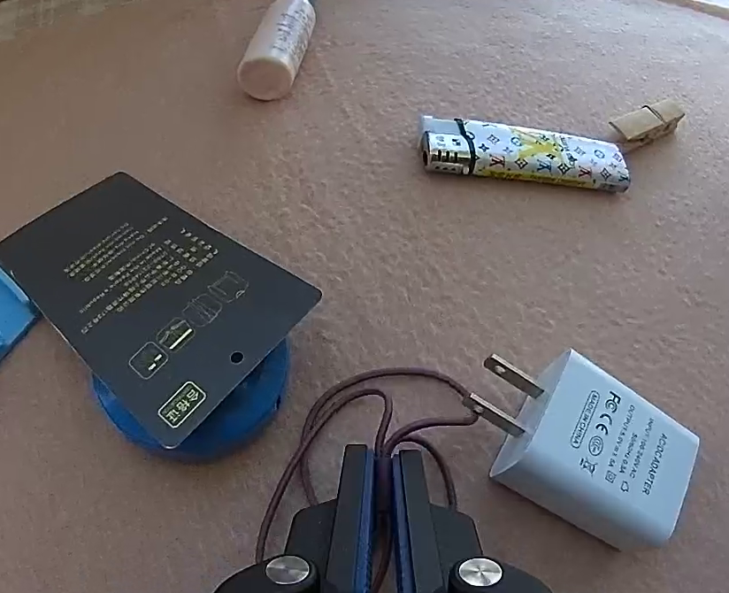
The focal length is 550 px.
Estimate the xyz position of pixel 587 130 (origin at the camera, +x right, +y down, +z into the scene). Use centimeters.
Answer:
(10.1, -7.6, 22.7)

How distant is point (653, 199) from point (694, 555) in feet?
0.483

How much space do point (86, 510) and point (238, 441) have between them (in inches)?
1.92

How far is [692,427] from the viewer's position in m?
0.161

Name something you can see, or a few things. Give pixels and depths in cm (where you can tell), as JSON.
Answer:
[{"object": "patterned lighter", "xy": [525, 156], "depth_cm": 19.5}, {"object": "white charger plug", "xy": [592, 450], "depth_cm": 12.6}, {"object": "black card", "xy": [158, 300], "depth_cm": 13.7}, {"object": "wooden clothespin", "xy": [649, 123], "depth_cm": 22.2}, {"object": "thin maroon hair tie", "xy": [371, 406]}, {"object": "peach tube", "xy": [278, 43], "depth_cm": 19.6}]

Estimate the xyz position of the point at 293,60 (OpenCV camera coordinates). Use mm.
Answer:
(-28, -92, 199)

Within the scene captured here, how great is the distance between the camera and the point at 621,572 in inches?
5.31

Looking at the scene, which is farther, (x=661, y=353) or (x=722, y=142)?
(x=722, y=142)

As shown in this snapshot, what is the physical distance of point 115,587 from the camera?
0.118m

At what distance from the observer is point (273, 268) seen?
5.67 inches

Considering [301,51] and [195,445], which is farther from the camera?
[301,51]

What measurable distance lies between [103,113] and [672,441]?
23.1 centimetres

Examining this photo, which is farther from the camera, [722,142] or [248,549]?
[722,142]

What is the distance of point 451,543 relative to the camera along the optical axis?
83 millimetres

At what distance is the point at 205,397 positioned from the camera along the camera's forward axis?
12.0 cm

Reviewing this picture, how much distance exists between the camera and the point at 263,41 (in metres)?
0.197

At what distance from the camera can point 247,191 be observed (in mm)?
183

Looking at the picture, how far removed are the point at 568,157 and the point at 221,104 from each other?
0.137m
